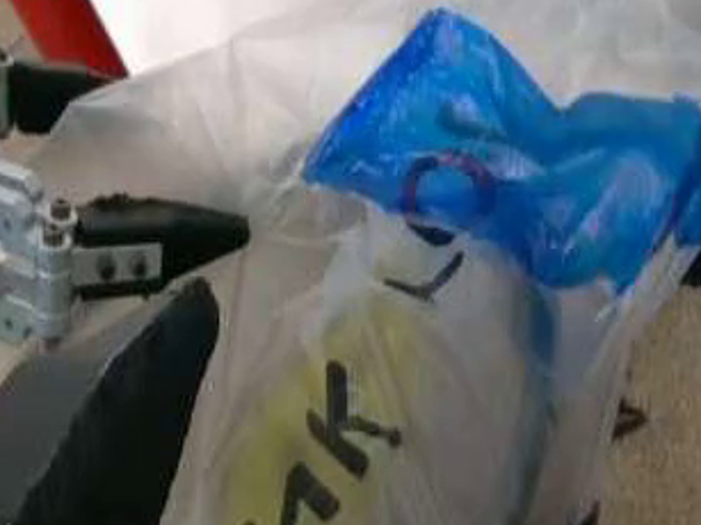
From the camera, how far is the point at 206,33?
813 mm

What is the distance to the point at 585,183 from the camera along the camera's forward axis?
0.193 meters

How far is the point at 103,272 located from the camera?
0.249 metres

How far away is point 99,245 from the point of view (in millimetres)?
247

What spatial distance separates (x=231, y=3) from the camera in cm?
75.6

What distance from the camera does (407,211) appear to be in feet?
0.698

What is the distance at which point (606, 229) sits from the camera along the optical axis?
0.619 ft

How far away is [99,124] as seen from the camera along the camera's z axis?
0.312 metres

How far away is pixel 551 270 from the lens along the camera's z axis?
0.195 metres
